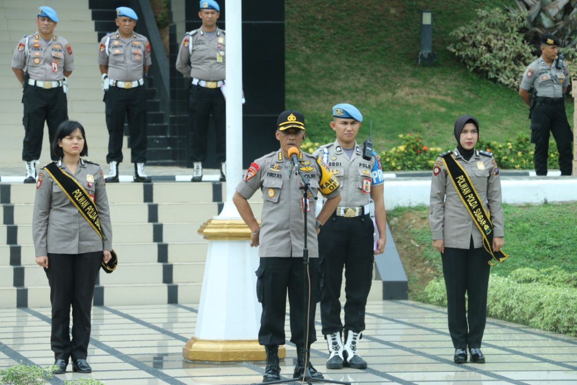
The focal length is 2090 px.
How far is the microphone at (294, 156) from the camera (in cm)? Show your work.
Edge pixels: (296, 147), (294, 166)
Actual span across the line of sight: about 12.2 cm
Apparent span = sqrt((296 - 294)^2 + (166 - 147)^2) = 19 px
Distance = focal length * actual span / apparent span = 2090 * 12.2 / 19 = 1342.0 cm
